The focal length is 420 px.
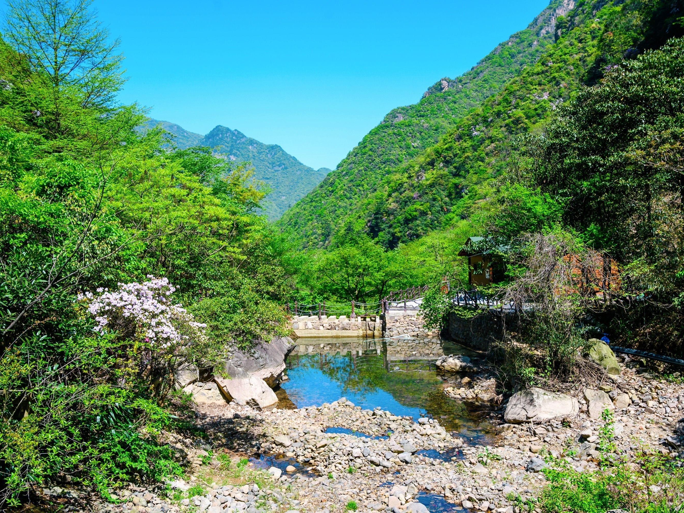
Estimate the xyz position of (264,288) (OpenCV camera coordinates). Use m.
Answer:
(-2.75, 1.14, 14.95)

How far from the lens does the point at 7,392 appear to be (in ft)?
16.1

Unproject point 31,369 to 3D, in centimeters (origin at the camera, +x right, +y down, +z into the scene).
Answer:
(-392, 142, 530)

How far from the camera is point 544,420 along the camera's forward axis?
34.3ft

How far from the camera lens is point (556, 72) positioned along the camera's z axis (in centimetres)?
5253

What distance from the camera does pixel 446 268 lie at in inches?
1092

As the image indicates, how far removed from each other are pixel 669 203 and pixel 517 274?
4.72 m

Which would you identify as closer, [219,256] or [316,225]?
[219,256]

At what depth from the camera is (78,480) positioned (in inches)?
252

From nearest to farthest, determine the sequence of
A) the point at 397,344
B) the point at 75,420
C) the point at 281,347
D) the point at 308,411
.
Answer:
the point at 75,420
the point at 308,411
the point at 281,347
the point at 397,344

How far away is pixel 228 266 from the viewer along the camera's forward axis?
13.4 m

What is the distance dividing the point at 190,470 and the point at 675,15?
35055 mm

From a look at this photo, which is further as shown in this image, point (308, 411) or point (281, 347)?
point (281, 347)

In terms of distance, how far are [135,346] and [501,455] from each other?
7554 mm

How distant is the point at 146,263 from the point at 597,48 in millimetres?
45875

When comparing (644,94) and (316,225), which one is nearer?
(644,94)

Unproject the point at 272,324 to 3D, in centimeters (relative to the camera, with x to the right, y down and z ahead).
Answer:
(-175, 171, 1054)

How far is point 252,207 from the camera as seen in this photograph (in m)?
26.0

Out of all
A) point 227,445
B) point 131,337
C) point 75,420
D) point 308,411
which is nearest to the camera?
point 75,420

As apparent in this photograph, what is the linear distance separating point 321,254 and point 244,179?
1864 cm

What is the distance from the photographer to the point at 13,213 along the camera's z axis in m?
5.89

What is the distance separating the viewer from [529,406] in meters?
10.9

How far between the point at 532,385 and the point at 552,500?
17.5ft
